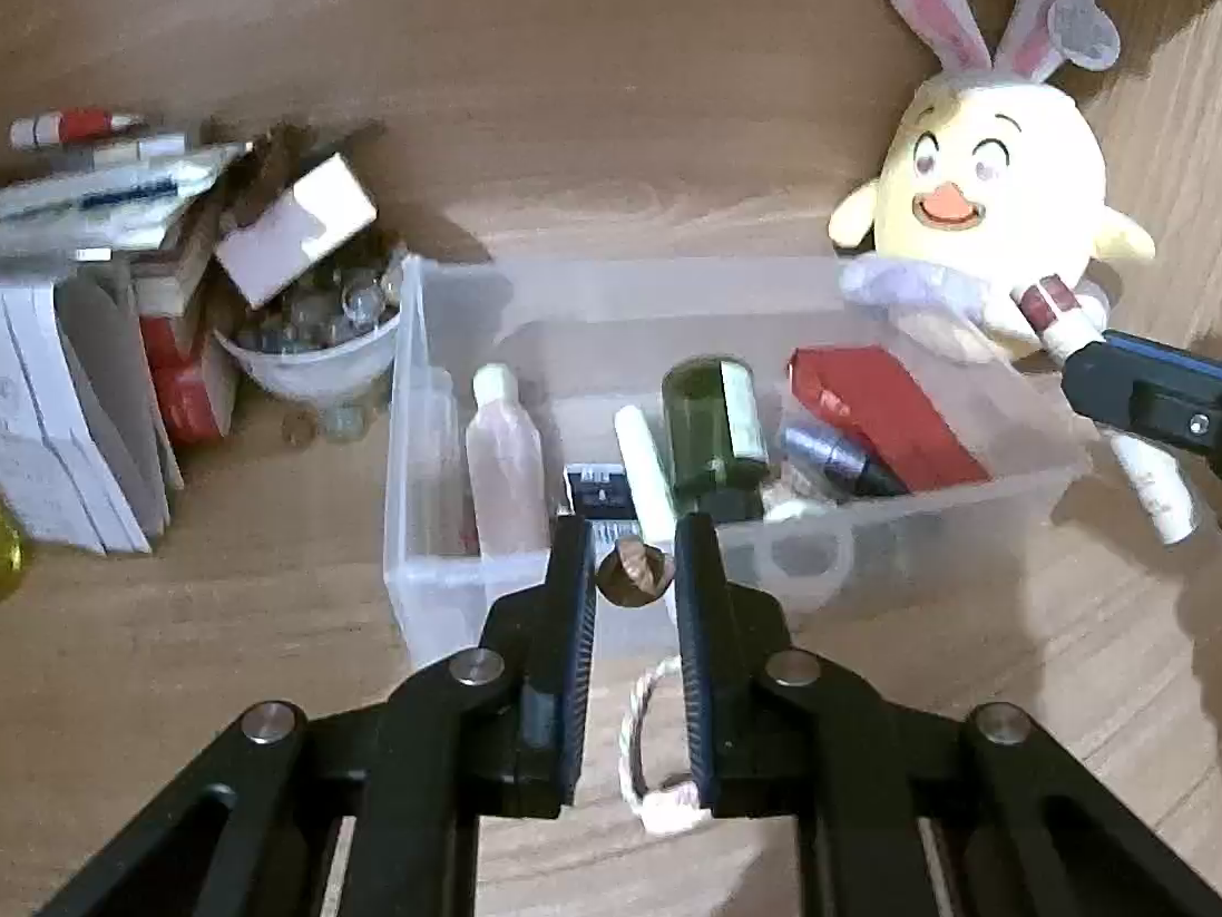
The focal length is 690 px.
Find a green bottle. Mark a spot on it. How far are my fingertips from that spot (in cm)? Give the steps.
Where the fingertips would meet: at (635, 542), depth ≈ 13.1 cm
Green bottle: at (712, 425), depth ≈ 27.1 cm
Ahead = object depth - fingertip depth = 27.1 - 13.1 = 14.0 cm
Right of the fingertips ≈ 3.0 cm
Down from the fingertips ≈ -1.0 cm
Straight-line distance = √(ahead² + right² + down²) = √(14.0² + 3.0² + (-1.0)²) = 14.4 cm
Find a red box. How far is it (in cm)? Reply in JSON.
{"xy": [885, 413], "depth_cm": 30.9}
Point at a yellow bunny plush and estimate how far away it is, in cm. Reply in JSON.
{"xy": [985, 202], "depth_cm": 33.4}
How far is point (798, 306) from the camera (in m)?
0.35
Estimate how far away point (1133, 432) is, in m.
0.13
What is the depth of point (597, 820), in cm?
18.3
